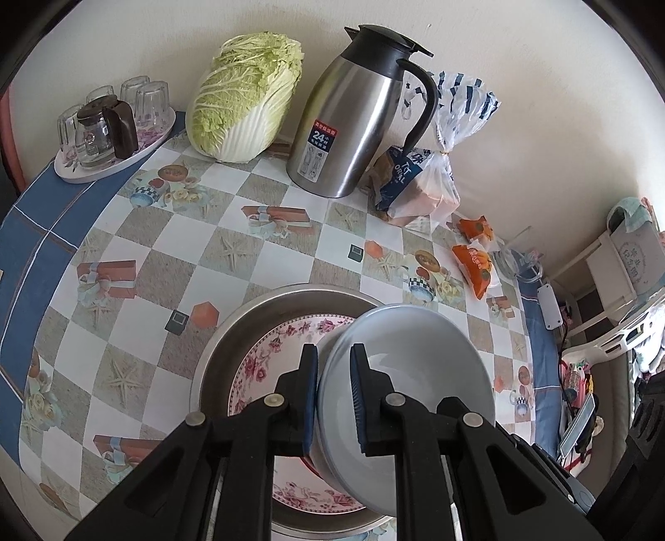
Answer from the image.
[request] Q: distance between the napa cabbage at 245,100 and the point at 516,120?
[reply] around 0.461 m
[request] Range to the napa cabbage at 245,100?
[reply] around 0.235 m
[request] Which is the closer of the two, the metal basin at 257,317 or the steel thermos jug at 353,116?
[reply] the metal basin
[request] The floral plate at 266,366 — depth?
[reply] around 0.202 m
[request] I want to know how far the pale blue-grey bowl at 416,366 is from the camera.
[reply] around 0.148 m
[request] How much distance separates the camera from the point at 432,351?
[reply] around 0.145 m
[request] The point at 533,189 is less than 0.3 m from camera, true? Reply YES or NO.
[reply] NO
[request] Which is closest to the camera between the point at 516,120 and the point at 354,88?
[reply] the point at 354,88
